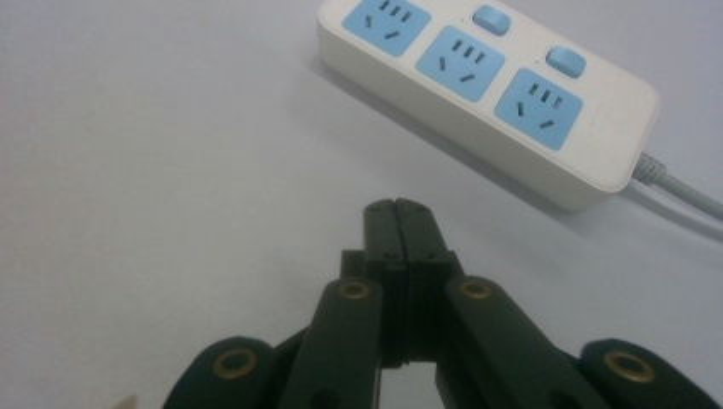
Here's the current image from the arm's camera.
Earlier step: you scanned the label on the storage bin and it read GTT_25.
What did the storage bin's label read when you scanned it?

GTT_25

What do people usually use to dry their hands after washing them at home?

A towel

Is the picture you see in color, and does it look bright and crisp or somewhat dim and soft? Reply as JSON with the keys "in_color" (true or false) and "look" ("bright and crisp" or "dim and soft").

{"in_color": true, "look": "dim and soft"}

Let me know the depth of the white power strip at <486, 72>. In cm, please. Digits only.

17.6

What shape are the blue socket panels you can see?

They are roughly square with rounded corners.

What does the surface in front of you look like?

It is a plain, smooth, pale greyish-white surface.

